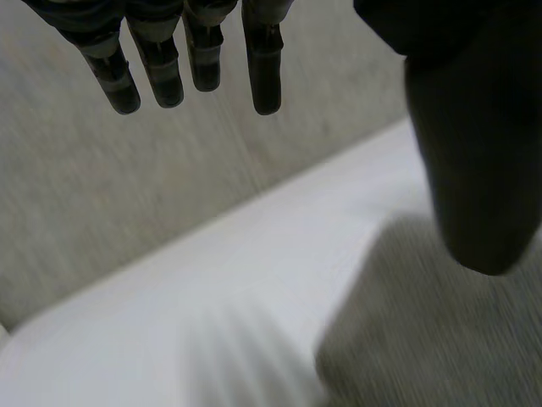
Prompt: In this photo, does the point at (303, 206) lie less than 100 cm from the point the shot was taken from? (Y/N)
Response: Y

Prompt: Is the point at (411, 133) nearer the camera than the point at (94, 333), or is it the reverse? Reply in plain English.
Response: Comparing the point at (411, 133) and the point at (94, 333), the smaller distance from the camera belongs to the point at (94, 333).

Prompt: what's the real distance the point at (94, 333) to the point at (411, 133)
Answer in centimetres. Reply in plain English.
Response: The Euclidean distance from the point at (94, 333) to the point at (411, 133) measures 73.6 cm.

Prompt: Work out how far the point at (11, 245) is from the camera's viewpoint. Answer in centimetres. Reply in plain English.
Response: The point at (11, 245) is at a depth of 60.6 cm.

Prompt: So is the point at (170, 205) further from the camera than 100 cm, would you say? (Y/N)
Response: N

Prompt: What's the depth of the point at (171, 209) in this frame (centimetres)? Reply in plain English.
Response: The point at (171, 209) appears at a camera distance of 70.4 cm.

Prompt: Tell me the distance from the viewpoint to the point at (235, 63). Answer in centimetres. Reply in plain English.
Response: Looking through the camera, the point at (235, 63) is about 70.0 cm away.

